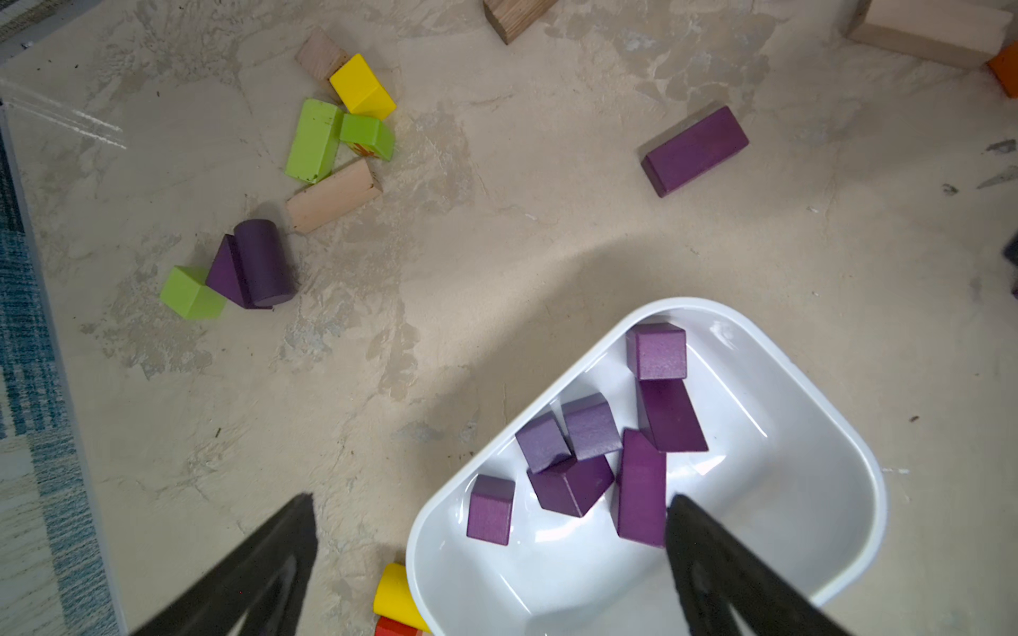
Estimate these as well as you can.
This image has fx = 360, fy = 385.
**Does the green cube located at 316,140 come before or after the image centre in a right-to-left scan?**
after

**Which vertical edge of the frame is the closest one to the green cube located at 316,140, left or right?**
left

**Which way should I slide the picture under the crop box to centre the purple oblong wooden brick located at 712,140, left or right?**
left

